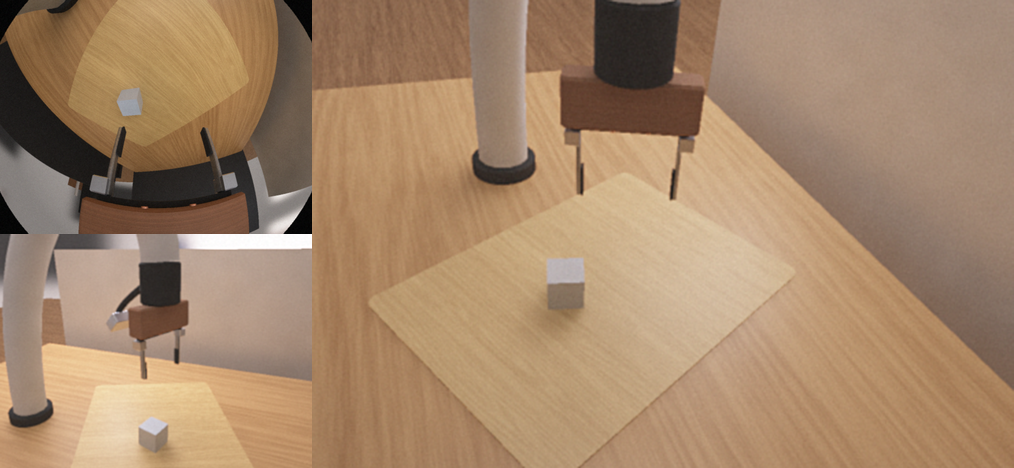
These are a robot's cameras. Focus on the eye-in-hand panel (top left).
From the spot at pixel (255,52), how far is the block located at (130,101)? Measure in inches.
11.6 in
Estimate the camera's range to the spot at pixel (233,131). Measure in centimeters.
33.2 cm
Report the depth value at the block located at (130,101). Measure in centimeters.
19.2 cm
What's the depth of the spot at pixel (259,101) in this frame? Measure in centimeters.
22.8 cm
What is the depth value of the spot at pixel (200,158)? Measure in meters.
0.499 m
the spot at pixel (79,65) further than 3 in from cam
yes
